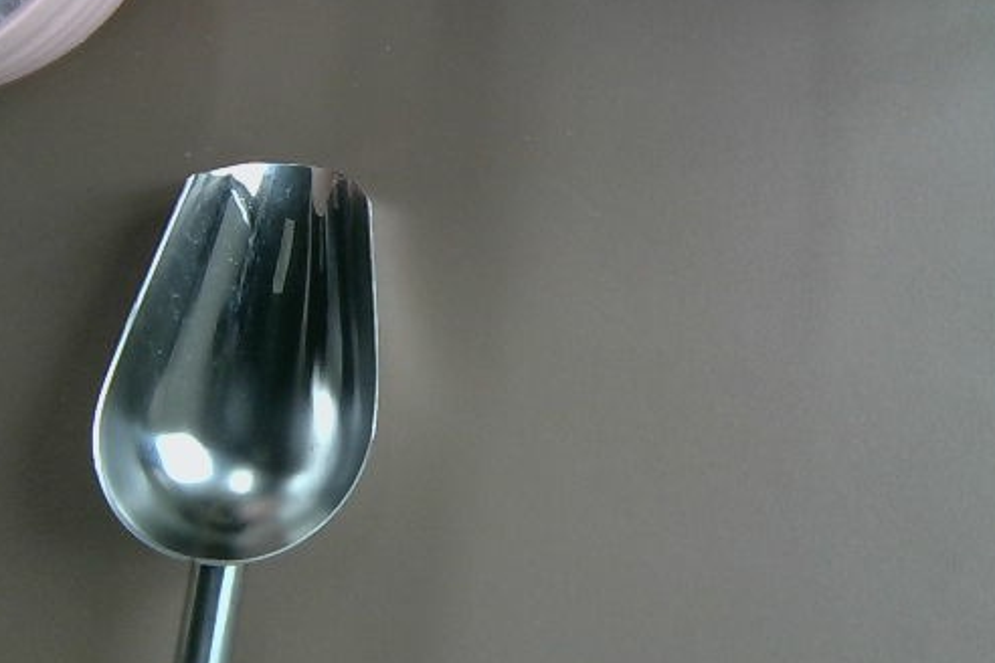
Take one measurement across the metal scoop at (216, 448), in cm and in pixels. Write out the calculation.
True size ≈ 9.4 cm
Edge pixels: (98, 402), (347, 499)
Size in the image = √((347 − 98)² + (499 − 402)²) = 267 px
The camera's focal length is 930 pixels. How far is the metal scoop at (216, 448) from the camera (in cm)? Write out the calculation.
Depth = focal length × true size ÷ size in the image = 930 × 9.4 ÷ 267 = 32.7 cm
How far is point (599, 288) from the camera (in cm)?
36.7
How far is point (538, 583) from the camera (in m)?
0.362
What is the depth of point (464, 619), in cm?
36.1
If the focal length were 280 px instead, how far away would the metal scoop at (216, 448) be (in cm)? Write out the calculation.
Depth = focal length × true size ÷ size in the image = 280 × 9.4 ÷ 267 = 9.9 cm
